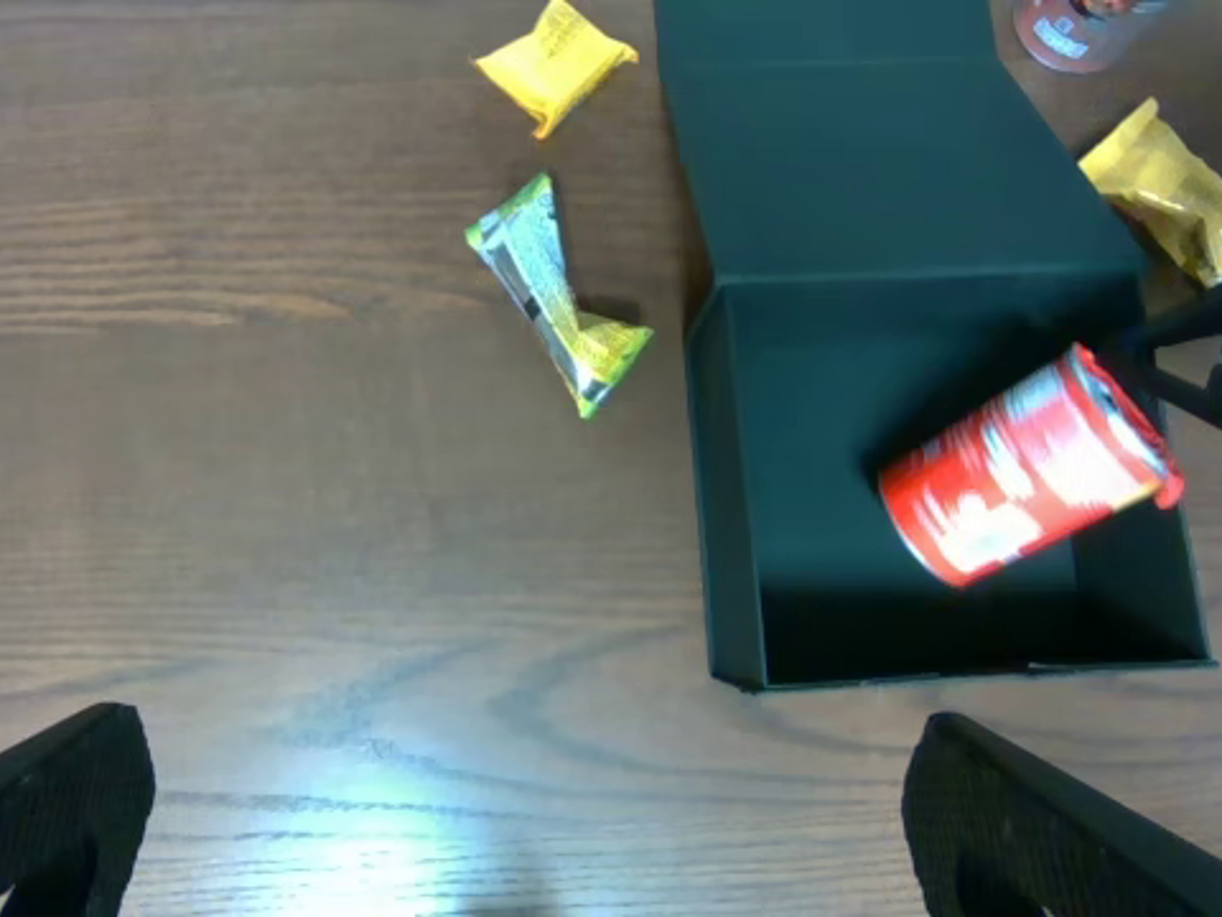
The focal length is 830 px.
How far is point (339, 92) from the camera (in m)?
0.479
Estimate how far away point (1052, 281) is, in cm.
37.9
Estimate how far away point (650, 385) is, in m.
0.449
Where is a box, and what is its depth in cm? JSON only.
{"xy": [927, 255], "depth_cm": 37.8}
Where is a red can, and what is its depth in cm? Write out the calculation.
Position in the image: (1052, 459)
Endpoints: (981, 411), (1063, 536)
Apparent span = √((1063 - 981)² + (536 - 411)²) = 149 px
Actual span ≈ 6.3 cm
Distance = focal length · actual span / apparent span = 830 · 6.3 / 149 = 35.1 cm
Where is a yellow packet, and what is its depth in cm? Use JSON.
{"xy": [548, 67], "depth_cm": 45.5}
